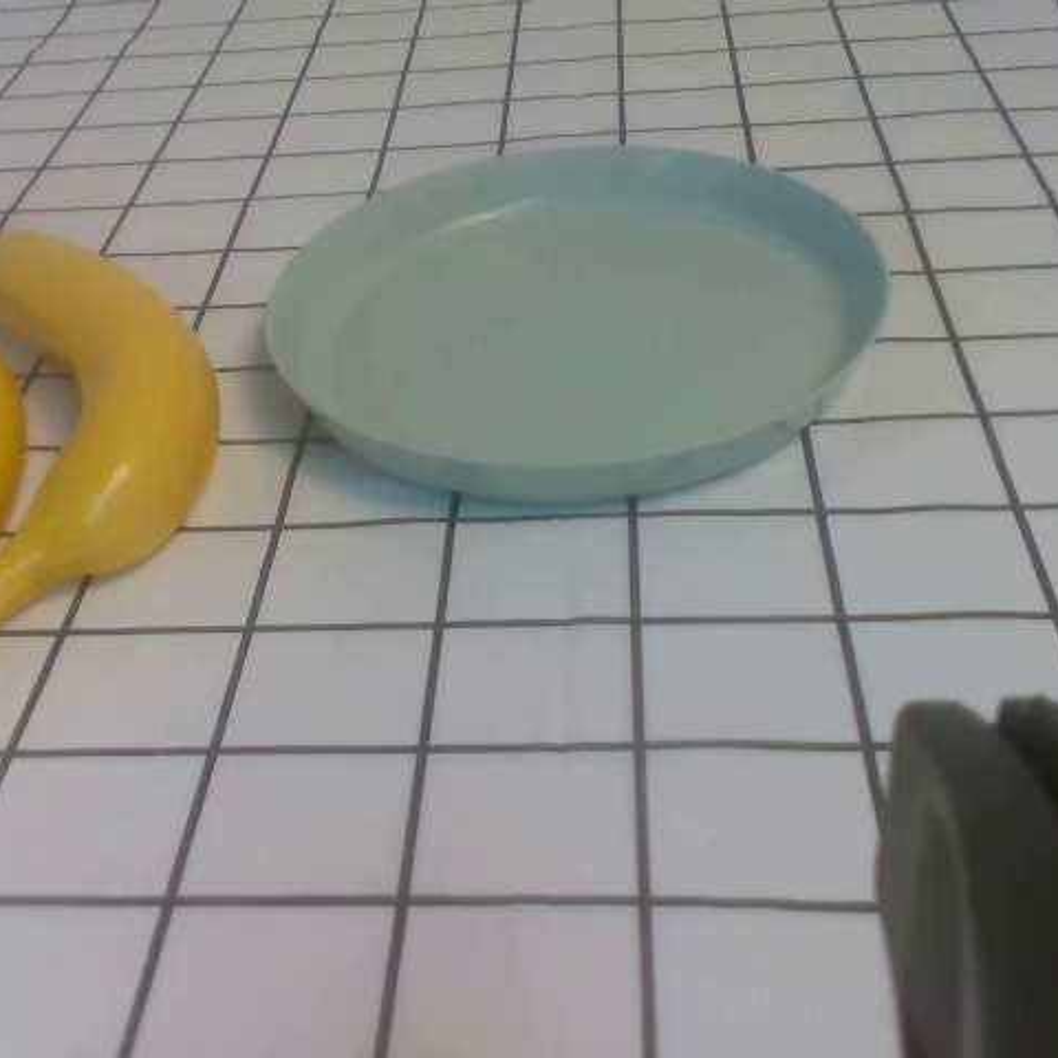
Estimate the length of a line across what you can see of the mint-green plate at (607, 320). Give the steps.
Real size: about 19.9 cm
Opposite edges: (273, 348), (883, 301)
Size in the image = sqrt((883 - 273)^2 + (348 - 301)^2) = 612 px
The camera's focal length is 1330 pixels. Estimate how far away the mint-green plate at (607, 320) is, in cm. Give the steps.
Depth = focal length * real size / size in the image = 1330 * 19.9 / 612 = 43.2 cm
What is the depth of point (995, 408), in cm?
40.9
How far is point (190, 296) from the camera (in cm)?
52.3
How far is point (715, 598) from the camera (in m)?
0.354
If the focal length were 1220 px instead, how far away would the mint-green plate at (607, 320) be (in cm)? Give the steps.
Depth = focal length * real size / size in the image = 1220 * 19.9 / 612 = 39.7 cm
